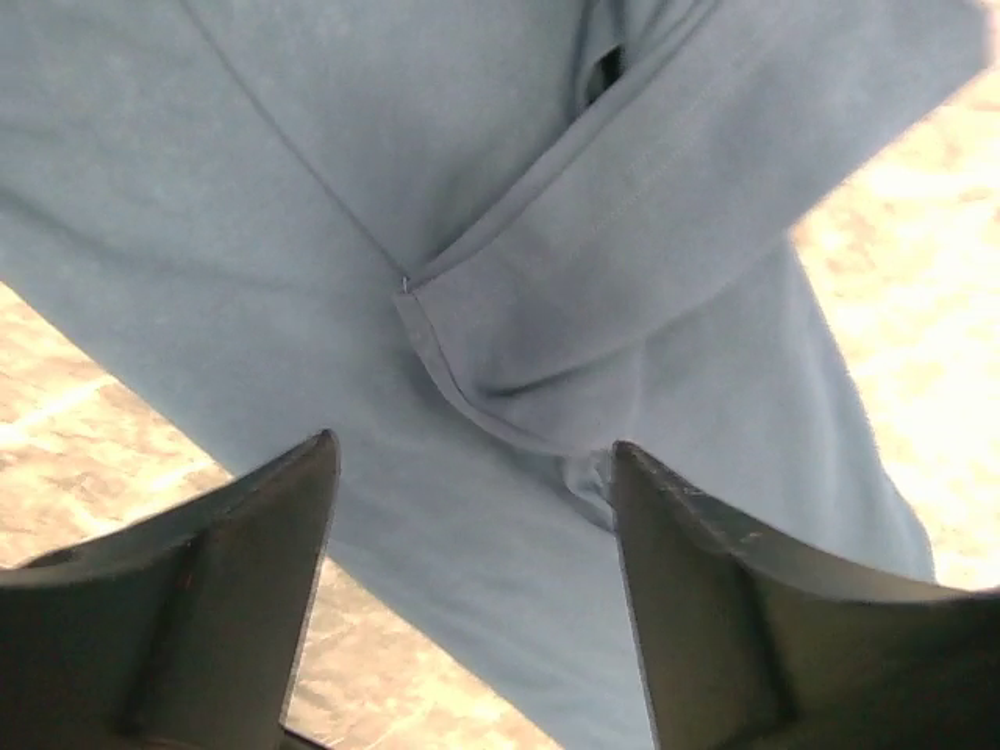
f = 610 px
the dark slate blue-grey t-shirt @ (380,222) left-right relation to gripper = left
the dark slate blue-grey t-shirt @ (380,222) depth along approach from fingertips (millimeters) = 95
